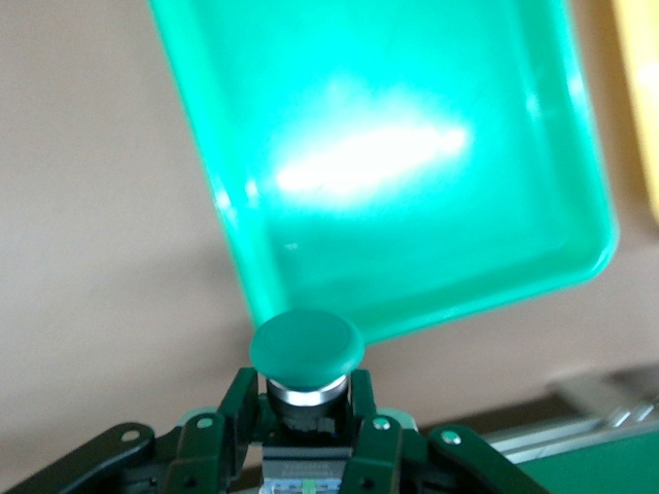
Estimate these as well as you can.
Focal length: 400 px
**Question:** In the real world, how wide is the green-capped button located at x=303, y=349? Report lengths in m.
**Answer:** Approximately 0.037 meters

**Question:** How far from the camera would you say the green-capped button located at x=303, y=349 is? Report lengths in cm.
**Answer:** Approximately 12.7 centimeters

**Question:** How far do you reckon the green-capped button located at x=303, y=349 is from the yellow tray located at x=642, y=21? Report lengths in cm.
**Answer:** Approximately 29.3 centimeters

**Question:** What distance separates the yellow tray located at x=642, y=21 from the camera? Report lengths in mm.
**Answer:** Approximately 247 millimeters

